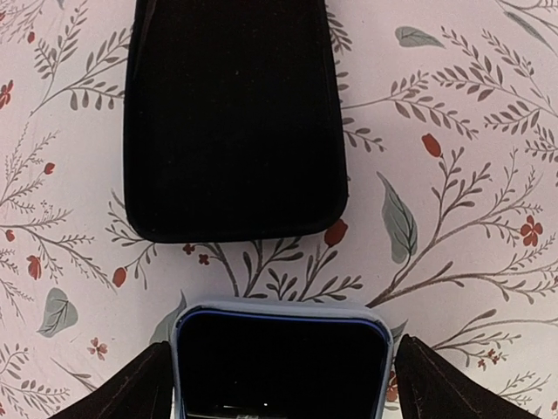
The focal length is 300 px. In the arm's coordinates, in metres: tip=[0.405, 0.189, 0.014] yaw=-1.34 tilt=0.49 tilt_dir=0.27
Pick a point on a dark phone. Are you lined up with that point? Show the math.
Dark phone: at (235, 152)
Going straight down, the gripper lands at: (284, 357)
Offset right in the picture ~ -0.015 m
Offset up in the picture ~ 0.071 m
Picture right, in the arm's axes = (cos(yaw), sin(yaw)) = (cos(-1.34), sin(-1.34)) = (0.229, -0.973)
Picture up, in the arm's axes = (-sin(yaw), cos(yaw)) = (0.973, 0.229)
Move = offset right * picture right + offset up * picture up = -0.015 * (0.229, -0.973) + 0.071 * (0.973, 0.229) = (0.066, 0.031) m
New position = tip + move = (0.405, 0.189) + (0.066, 0.031) = (0.471, 0.220) m
Distance to move = sqrt(0.066**2 + 0.031**2) = 0.073 m
Lined up (within 0.02 m)? 0.073 >= 0.02, so no
